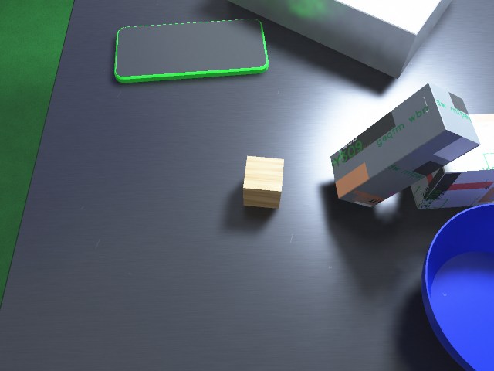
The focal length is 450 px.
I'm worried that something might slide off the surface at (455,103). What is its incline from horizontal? approximately 32°
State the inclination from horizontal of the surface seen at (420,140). approximately 58°
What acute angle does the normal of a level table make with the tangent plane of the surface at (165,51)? approximately 90°
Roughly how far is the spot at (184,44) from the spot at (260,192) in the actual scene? approximately 20 cm
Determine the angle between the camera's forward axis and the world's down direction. approximately 30°
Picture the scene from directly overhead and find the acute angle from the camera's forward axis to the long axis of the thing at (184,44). approximately 84°
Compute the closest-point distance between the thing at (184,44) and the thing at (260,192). approximately 12 cm
